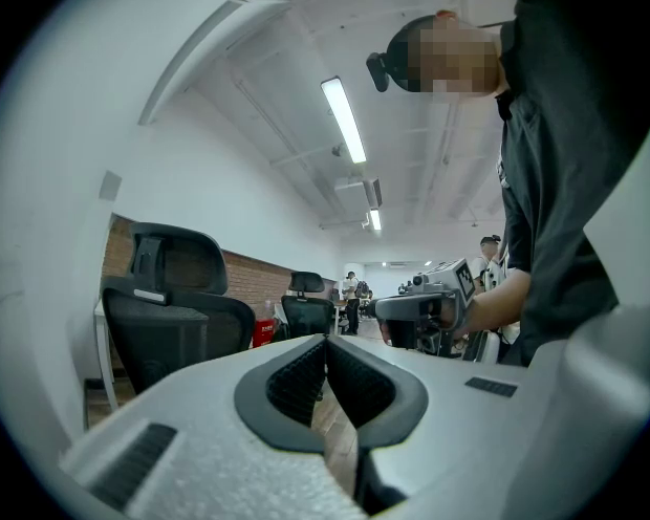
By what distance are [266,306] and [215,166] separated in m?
2.24

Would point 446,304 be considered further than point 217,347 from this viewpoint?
No

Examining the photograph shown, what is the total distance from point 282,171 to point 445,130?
2995 mm

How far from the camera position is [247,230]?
2150 mm

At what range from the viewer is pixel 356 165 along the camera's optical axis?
8.988ft

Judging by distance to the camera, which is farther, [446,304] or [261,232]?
[261,232]

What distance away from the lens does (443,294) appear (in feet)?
0.69

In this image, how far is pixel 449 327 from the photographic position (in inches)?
8.10

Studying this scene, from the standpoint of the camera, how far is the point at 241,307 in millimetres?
375

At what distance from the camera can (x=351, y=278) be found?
431.1cm

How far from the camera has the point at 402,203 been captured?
4.07 metres

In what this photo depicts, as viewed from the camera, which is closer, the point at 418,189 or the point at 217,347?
the point at 217,347

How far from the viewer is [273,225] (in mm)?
2671

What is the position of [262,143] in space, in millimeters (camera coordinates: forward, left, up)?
(2099, 1006, 1875)

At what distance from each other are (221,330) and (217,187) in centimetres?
200.1

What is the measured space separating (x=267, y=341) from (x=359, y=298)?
2.64 metres

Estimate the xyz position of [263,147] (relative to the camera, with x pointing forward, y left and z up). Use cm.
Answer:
(218.4, 101.5, 185.6)
